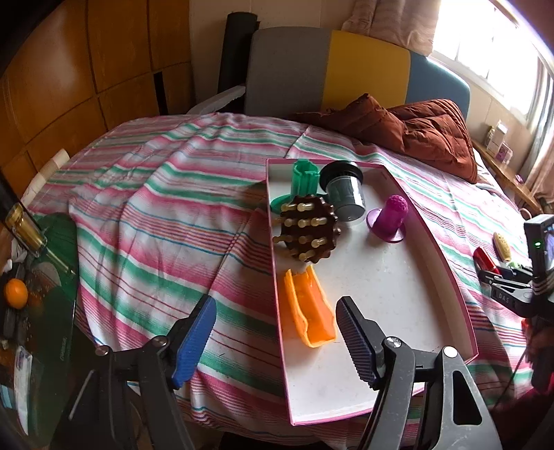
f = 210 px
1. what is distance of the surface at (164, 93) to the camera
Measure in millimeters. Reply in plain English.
The surface at (164, 93) has a depth from the camera of 839 millimeters.
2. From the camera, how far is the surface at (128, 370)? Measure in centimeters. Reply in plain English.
The camera is separated from the surface at (128, 370) by 5.6 centimeters.
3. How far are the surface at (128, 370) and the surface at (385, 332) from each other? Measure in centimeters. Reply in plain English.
Taking depth into account, the surface at (128, 370) and the surface at (385, 332) are 19.6 centimeters apart.
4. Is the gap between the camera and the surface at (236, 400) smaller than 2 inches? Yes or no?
No.
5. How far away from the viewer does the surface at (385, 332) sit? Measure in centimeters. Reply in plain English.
In this image, the depth of the surface at (385, 332) is roughly 16.6 centimeters.
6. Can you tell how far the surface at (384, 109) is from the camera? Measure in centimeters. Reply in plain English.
The surface at (384, 109) sits 35.4 centimeters from the camera.
